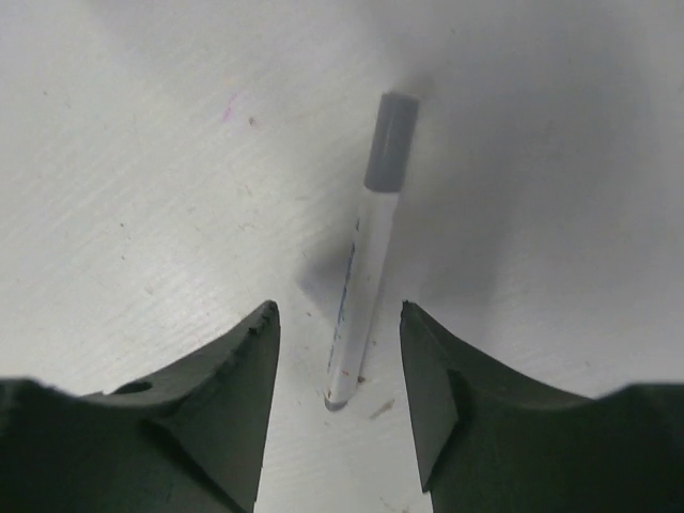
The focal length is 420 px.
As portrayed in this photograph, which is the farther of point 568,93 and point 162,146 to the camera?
point 162,146

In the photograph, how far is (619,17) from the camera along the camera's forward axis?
11.7 centimetres

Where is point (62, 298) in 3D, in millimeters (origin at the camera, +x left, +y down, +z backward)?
(134, 19, -196)

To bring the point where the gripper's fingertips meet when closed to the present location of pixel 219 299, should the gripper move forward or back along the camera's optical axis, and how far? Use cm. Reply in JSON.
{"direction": "forward", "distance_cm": 2.7}

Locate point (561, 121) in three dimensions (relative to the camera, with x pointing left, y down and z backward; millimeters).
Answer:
(-68, -43, -128)

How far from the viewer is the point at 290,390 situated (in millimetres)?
184

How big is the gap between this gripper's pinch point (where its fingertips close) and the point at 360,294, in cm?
1.5

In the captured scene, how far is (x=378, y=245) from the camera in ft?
0.503

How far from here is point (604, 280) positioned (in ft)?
0.460

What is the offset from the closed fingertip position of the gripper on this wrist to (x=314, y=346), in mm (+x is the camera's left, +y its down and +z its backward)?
(11, 19, -24)

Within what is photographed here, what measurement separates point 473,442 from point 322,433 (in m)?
0.135

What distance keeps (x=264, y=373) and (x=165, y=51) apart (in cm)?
11.8

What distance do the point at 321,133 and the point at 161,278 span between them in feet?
0.311

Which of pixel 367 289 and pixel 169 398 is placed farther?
pixel 367 289

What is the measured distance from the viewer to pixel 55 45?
0.511ft

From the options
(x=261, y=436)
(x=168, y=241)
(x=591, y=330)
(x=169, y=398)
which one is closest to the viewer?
(x=169, y=398)

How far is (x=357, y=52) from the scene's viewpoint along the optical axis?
13.4 cm

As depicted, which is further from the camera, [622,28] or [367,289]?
[367,289]

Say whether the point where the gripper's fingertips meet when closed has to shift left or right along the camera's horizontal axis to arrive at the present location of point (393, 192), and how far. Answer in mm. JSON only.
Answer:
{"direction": "right", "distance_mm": 19}

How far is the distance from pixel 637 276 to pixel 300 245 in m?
0.117

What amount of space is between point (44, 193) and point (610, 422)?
21.4 centimetres

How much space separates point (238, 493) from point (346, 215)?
0.311 ft

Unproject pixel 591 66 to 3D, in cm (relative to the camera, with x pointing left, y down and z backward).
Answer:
(-7.3, -5.7, -12.2)

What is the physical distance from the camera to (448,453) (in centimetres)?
8.2

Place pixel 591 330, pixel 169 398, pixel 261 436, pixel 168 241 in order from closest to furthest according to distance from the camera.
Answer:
pixel 169 398
pixel 261 436
pixel 591 330
pixel 168 241

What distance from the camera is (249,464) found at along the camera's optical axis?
100 mm

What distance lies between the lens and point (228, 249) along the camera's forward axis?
0.551 ft
